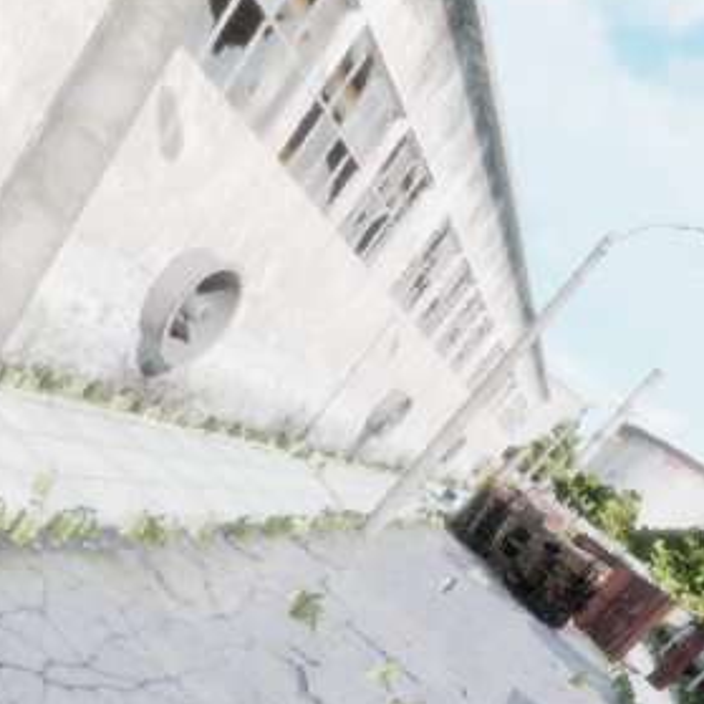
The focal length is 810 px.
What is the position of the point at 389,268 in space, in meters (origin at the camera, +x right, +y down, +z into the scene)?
(0.82, -2.04, 23.96)

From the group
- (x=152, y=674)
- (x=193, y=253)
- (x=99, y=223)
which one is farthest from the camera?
(x=193, y=253)

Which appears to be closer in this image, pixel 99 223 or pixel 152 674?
pixel 152 674

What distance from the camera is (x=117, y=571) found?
8.66m

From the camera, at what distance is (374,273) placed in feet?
76.3

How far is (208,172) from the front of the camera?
14.2 meters

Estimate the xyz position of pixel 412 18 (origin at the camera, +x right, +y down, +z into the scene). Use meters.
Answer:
(0.85, -5.82, 17.03)

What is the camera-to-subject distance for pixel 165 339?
574 inches

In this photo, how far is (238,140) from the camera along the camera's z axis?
14.4 m

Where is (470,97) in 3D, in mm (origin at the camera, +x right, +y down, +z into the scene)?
(2441, -5572, 21461)

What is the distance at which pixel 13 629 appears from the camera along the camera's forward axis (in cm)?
616

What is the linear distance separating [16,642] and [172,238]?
9337 millimetres

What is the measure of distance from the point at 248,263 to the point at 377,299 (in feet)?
26.4

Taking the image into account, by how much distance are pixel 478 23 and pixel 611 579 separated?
24.0 m

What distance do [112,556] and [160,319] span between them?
249 inches

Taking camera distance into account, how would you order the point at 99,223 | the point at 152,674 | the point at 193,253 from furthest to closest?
the point at 193,253 > the point at 99,223 > the point at 152,674

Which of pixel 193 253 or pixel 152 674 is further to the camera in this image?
pixel 193 253

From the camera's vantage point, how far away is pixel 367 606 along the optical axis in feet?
48.4

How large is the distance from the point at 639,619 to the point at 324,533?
66.1ft

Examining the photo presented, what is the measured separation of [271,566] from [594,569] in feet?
61.2

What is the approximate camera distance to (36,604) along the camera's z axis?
679 centimetres

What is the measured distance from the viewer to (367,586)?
16181mm
